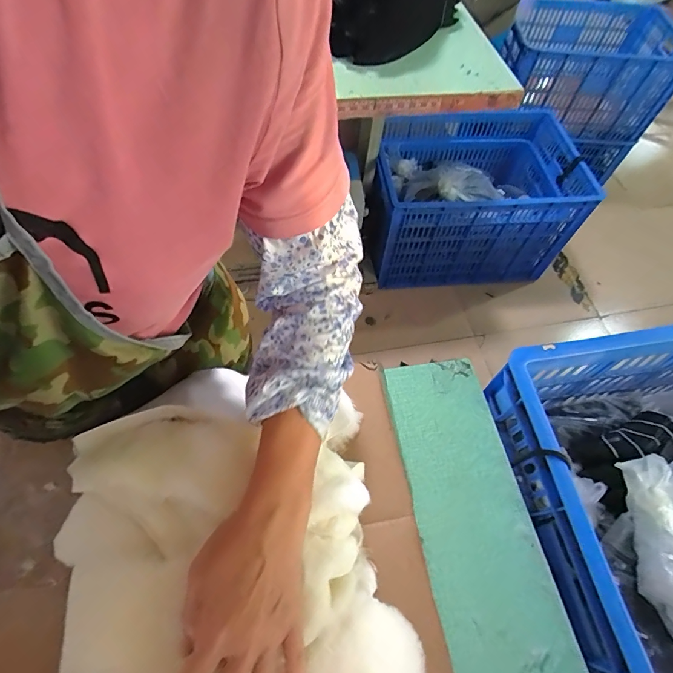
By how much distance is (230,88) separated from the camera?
0.562ft

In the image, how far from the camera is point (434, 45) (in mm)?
905

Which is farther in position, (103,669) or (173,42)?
(103,669)

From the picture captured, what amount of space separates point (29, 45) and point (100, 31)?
0.024 m

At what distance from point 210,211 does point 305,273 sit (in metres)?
0.125

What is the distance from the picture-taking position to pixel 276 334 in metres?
0.320

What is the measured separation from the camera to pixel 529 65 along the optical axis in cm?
132.2

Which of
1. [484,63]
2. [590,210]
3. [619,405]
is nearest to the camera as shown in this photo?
[619,405]

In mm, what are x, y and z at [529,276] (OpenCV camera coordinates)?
(732, -226, 1504)

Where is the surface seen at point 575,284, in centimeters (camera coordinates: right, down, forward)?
(90.8, -19.9, 150.8)

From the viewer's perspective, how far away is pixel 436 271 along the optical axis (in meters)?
1.450

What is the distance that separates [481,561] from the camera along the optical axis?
413 mm

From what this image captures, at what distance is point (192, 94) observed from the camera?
169 mm

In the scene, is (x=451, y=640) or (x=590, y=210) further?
(x=590, y=210)

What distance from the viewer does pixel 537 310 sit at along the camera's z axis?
1.450 metres

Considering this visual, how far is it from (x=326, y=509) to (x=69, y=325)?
229 mm

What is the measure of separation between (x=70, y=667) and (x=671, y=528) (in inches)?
20.95

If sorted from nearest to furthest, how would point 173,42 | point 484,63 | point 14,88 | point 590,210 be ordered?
point 14,88, point 173,42, point 484,63, point 590,210

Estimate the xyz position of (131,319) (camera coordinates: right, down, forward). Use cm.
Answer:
(-11.9, -1.0, 22.9)

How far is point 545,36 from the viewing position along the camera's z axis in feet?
4.748

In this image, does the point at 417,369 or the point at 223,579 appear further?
the point at 417,369

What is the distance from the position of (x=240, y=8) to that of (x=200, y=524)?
32.7cm

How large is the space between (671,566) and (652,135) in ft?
8.093
